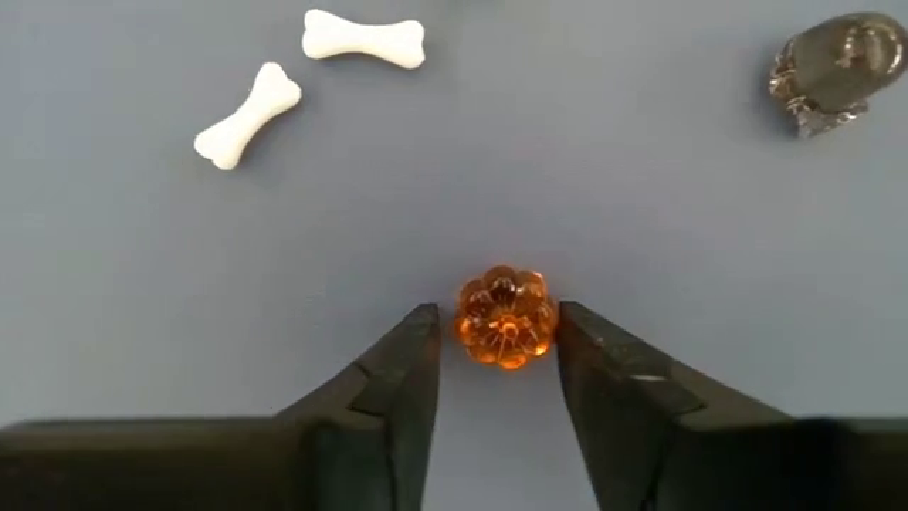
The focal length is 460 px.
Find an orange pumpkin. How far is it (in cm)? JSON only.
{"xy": [505, 315], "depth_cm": 9.8}
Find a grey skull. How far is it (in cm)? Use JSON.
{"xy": [832, 64], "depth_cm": 8.7}
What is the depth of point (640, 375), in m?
0.07
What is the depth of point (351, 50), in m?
0.10
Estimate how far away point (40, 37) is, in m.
0.10
